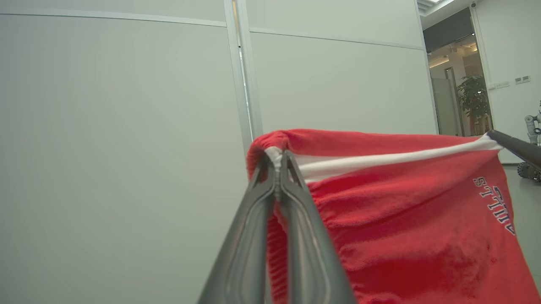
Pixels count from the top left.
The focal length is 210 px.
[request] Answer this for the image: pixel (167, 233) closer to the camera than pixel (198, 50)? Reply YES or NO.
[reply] YES
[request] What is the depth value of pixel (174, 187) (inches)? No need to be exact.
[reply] 24
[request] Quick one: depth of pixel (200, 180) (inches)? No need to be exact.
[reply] 25
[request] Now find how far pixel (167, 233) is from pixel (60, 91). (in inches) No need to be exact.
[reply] 19
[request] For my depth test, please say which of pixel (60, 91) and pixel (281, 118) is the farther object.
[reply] pixel (281, 118)
